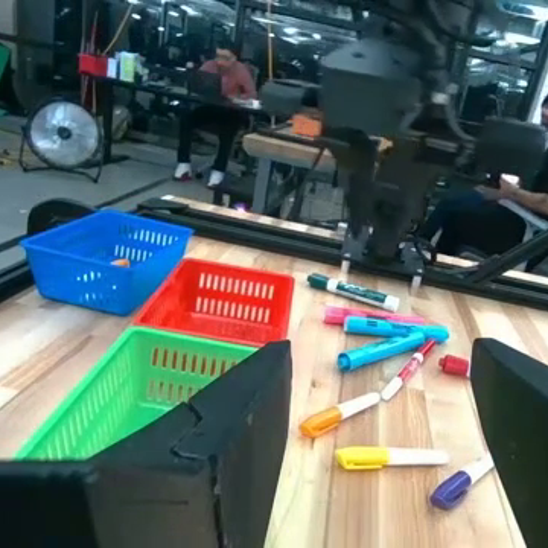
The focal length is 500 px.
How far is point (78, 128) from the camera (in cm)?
350.9
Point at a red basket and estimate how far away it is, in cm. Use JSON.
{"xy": [218, 302], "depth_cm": 50.9}
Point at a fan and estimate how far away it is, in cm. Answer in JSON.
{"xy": [61, 130], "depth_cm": 350.5}
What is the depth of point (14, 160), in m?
3.793
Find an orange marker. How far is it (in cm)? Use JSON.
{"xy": [318, 423], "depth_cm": 37.5}
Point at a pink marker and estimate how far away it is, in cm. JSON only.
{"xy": [335, 312], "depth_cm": 56.3}
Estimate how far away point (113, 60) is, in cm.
346.8
